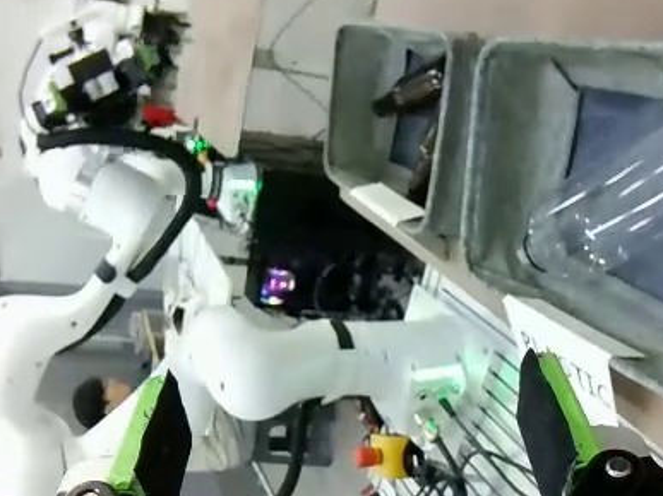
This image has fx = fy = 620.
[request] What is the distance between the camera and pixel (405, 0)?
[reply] 872 mm.
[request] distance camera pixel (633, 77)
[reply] Close to 469 mm.
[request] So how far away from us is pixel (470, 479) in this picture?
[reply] I'd say 881 mm.
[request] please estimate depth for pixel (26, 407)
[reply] Maybe 619 mm.
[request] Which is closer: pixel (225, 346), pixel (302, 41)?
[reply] That's pixel (225, 346).
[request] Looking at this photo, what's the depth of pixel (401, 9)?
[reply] About 877 mm from the camera.
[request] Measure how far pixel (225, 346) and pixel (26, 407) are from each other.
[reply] Roughly 265 mm.
